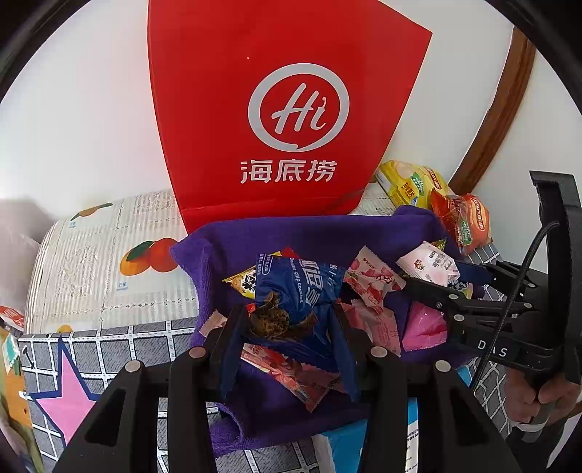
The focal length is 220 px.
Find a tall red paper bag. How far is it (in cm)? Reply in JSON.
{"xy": [279, 102], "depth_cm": 14.2}
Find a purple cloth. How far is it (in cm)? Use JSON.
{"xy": [267, 416], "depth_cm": 15.2}
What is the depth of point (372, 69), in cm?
12.5
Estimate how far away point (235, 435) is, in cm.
11.2
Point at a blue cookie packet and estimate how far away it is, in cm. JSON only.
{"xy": [295, 293], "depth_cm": 11.3}
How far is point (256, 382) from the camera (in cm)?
17.0
